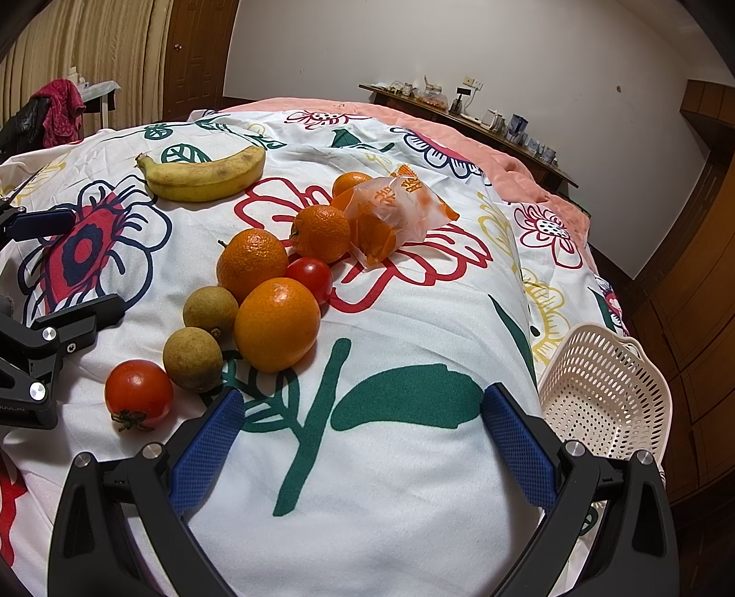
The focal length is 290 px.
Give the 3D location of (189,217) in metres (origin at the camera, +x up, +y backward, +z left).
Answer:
(0.056, -0.165, 0.120)

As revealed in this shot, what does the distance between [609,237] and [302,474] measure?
11.600 ft

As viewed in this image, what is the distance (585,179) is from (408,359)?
3173 millimetres

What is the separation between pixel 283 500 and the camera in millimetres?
68

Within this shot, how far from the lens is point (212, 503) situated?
0.06 metres

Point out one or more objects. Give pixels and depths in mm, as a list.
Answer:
- bed [413, 513]: 66 mm
- crinkly plastic bag [394, 215]: 189 mm
- perforated white basket [603, 395]: 242 mm

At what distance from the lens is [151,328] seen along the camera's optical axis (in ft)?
0.37

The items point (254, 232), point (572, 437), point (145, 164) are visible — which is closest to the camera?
point (254, 232)

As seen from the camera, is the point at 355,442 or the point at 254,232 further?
the point at 254,232

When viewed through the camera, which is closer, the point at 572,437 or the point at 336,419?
the point at 336,419

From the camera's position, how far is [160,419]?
8.0 cm

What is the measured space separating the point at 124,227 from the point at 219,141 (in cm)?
14.7

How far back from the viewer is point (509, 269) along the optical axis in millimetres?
227

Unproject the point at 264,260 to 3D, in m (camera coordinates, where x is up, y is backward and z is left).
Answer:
(0.019, -0.134, 0.050)

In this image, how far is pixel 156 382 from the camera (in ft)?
0.27

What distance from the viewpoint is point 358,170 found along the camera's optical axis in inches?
11.40

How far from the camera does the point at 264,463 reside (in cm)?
7.9

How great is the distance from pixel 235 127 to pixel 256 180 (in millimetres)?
126
